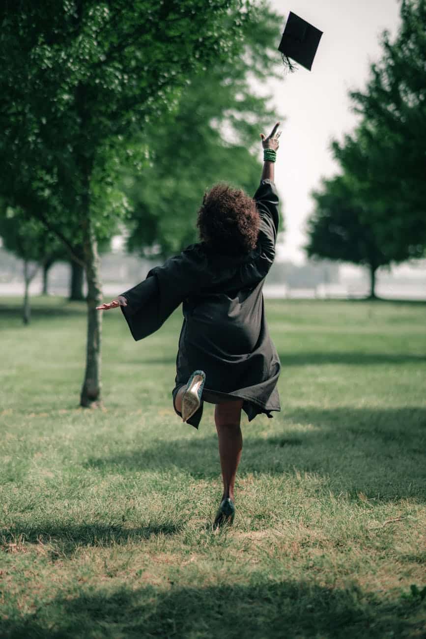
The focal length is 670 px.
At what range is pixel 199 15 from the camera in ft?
25.1

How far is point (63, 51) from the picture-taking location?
6848 millimetres

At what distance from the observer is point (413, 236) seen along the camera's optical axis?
31562mm

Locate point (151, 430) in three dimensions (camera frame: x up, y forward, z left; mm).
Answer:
(-1194, 7164, 659)

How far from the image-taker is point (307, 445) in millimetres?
6492

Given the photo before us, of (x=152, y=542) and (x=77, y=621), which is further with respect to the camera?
(x=152, y=542)

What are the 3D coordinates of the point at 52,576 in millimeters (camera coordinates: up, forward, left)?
(-1325, 3439, 825)

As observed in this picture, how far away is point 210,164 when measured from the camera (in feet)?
81.3

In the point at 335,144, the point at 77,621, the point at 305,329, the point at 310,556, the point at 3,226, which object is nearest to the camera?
the point at 77,621

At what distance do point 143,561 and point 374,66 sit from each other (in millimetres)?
12910

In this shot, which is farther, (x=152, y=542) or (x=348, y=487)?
(x=348, y=487)

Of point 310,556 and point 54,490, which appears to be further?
point 54,490

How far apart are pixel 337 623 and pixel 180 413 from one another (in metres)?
1.48

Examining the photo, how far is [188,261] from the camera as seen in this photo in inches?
159

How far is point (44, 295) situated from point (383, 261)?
28.8m

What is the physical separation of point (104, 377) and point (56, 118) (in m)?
5.31

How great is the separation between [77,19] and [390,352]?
10893mm

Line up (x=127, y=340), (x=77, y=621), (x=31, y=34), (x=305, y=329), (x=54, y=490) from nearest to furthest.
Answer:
1. (x=77, y=621)
2. (x=54, y=490)
3. (x=31, y=34)
4. (x=127, y=340)
5. (x=305, y=329)

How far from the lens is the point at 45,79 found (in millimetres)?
6922

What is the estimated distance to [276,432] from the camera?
7078 mm

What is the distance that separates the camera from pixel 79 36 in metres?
7.15

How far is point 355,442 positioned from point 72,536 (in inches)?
134

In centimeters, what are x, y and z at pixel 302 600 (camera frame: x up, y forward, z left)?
(-132, 313, -42)
